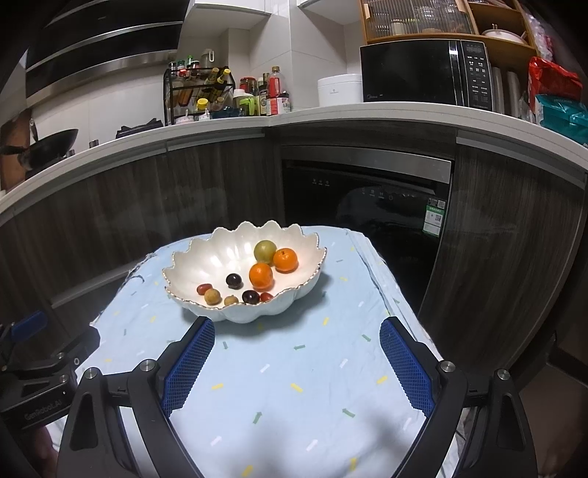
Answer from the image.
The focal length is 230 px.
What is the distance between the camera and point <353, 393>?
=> It's roughly 21.0 centimeters from the lens.
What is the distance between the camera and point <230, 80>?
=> It's roughly 85.4 centimeters from the lens.
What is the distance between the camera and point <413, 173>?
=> It's roughly 43.2 centimeters from the lens.
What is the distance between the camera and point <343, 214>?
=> It's roughly 66.1 centimeters from the lens.
